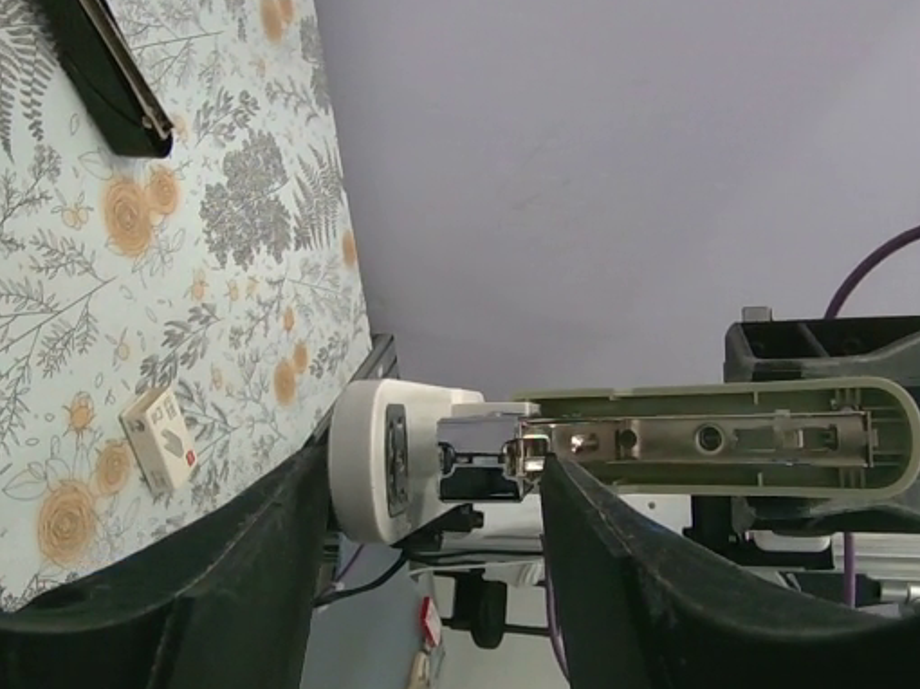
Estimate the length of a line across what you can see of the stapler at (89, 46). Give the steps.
Real size: about 3.6 cm
Endpoints: (59, 62), (120, 31)
Size in the image = sqrt((120 - 59)^2 + (62 - 31)^2) = 68 px
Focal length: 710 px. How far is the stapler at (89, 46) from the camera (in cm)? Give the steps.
Distance from the camera = focal length * real size / size in the image = 710 * 3.6 / 68 = 37.6 cm
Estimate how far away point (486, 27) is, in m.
0.705
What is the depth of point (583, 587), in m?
0.101
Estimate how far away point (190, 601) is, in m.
0.070
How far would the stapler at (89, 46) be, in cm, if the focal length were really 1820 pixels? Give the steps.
Distance from the camera = focal length * real size / size in the image = 1820 * 3.6 / 68 = 96.4 cm
